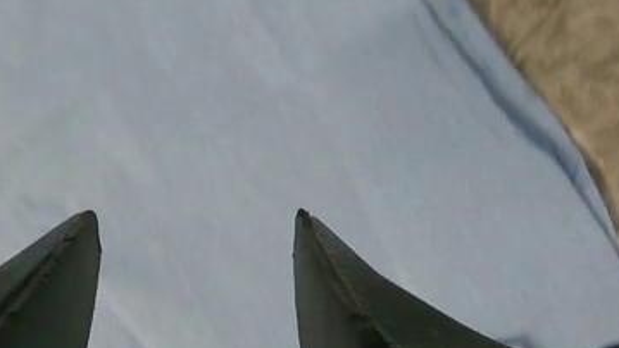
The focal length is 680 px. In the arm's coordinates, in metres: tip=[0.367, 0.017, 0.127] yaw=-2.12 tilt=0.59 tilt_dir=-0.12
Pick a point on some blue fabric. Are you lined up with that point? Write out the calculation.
Blue fabric: at (187, 40)
Spot straight below the gripper: (289, 96)
Error right in the image: about -0.039 m
Error up in the image: about 0.020 m
Image right, in the arm's axes = (cos(yaw), sin(yaw)) = (cos(-2.12), sin(-2.12)) = (-0.522, -0.853)
Image up, in the arm's axes = (-sin(yaw), cos(yaw)) = (0.853, -0.522)
Move = error right * image right + error up * image up = -0.039 * (-0.522, -0.853) + 0.020 * (0.853, -0.522) = (0.037, 0.023) m
New position = tip + move = (0.367, 0.017) + (0.037, 0.023) = (0.404, 0.040) m
Length of the move = sqrt(0.037^2 + 0.023^2) = 0.044 m
Lined up (within 0.02 m)? 0.044 >= 0.02, so no
